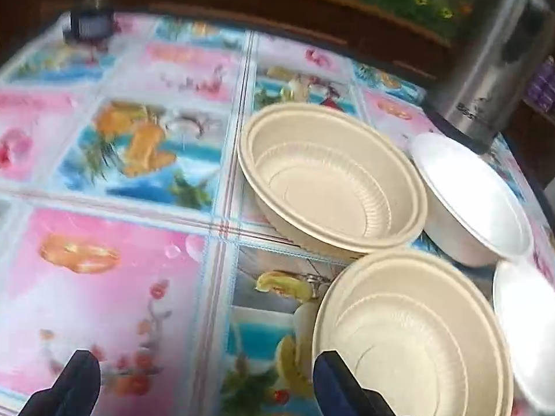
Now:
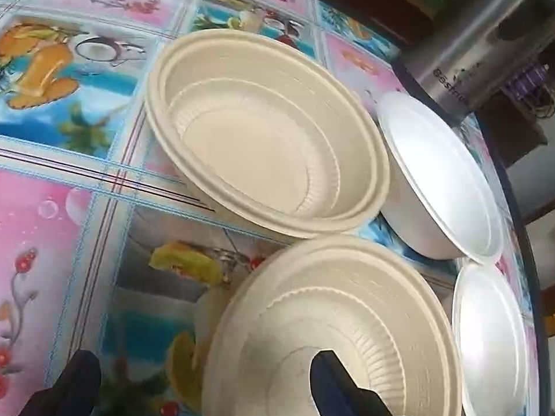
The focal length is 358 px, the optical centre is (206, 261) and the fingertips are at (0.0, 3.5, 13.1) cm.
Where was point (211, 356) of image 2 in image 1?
[311, 352]
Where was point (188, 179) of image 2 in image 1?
[280, 220]
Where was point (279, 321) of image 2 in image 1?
[355, 323]
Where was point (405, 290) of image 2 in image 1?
[453, 288]
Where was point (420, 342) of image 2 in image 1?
[472, 334]
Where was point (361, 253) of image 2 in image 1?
[412, 260]
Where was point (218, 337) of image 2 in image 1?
[314, 339]
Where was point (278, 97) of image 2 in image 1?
[334, 153]
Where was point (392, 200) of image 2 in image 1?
[433, 220]
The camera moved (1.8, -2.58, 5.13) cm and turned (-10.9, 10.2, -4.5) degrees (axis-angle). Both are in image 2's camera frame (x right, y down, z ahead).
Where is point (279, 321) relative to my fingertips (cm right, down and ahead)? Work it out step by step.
In image 1: (355, 323)
Lens distortion: too large to triangulate
Depth by eye ≈ 17.0 cm
Right of the camera = (x − centre x) × depth ÷ focal length = (279 − 206) × 17.0 ÷ 358 = 3.5 cm
Down from the camera = (y − centre y) × depth ÷ focal length = (321 − 261) × 17.0 ÷ 358 = 2.8 cm
From the fingertips = (right, down, depth) − fingertips = (3.5, 2.8, 17.0) − (0.0, 3.5, 13.1) = (3.5, -0.7, 3.9) cm
Between the fingers? no
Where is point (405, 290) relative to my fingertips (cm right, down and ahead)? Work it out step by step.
In image 1: (453, 288)
Lens distortion: too large to triangulate
Depth by eye ≈ 16.1 cm
Right of the camera ≈ 10.1 cm
Down from the camera ≈ 1.5 cm
From the fingertips = (right, down, depth) − fingertips = (10.1, 1.5, 16.1) − (0.0, 3.5, 13.1) = (10.1, -2.0, 3.0) cm
Between the fingers? no
